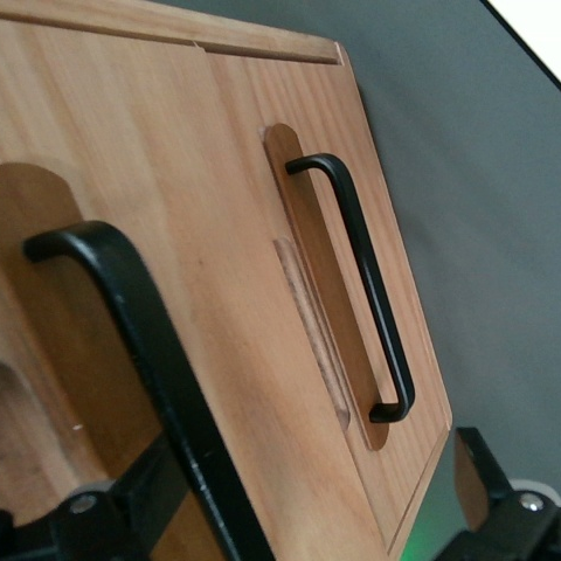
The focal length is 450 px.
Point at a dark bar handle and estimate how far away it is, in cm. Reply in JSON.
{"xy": [104, 251], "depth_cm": 11.4}
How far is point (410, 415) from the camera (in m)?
0.339
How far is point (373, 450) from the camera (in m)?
0.283
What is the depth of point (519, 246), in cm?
33.6
